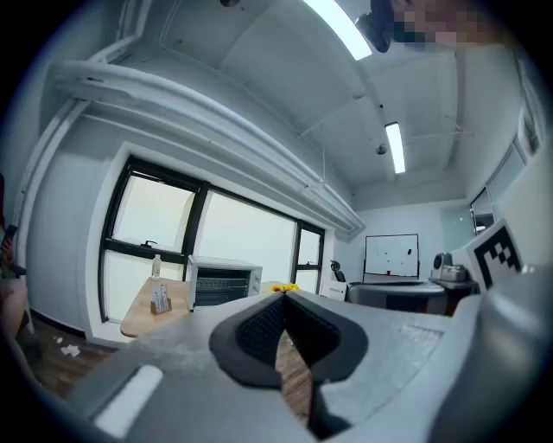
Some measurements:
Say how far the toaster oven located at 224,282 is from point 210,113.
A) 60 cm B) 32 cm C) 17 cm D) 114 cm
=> D)
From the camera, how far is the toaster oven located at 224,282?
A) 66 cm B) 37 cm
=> A)
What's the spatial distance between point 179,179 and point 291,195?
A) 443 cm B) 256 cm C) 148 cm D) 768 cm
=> C)
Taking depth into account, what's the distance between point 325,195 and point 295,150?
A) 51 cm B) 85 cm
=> B)
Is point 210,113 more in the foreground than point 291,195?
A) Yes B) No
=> A)
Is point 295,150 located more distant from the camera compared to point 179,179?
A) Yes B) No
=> A)
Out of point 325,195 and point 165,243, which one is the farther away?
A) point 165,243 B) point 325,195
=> B)
